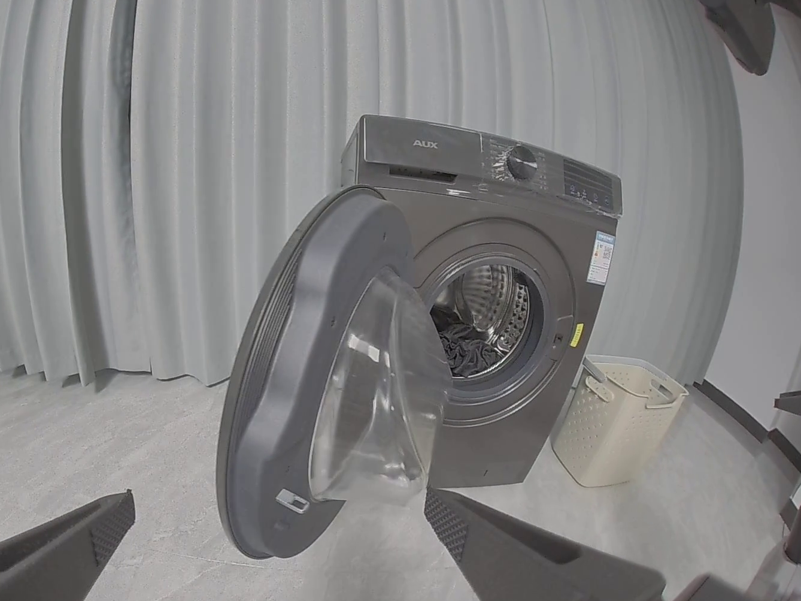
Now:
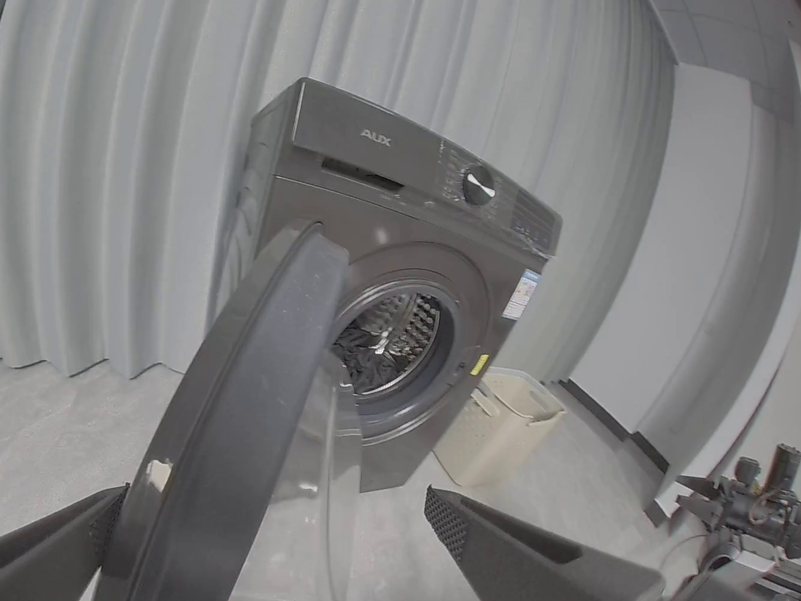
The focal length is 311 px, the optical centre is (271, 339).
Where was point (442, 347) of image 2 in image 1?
[536, 323]
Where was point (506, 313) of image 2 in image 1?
[590, 278]
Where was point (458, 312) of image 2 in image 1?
[540, 281]
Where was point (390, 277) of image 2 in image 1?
[465, 253]
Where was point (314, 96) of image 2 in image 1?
[374, 125]
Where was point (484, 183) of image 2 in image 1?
[526, 160]
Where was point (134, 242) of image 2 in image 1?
[261, 269]
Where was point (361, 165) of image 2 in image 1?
[419, 166]
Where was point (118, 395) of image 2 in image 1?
hidden
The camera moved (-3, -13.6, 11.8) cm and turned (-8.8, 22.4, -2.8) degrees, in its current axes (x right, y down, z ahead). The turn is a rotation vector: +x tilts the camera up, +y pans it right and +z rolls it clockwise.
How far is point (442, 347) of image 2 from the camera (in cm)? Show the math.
Same point in image 1: (536, 323)
Lens distortion: too large to triangulate
Depth ~ 61.6 cm
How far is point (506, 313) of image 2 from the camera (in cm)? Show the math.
Same point in image 1: (590, 278)
Lens distortion: too large to triangulate
Depth ~ 55.7 cm
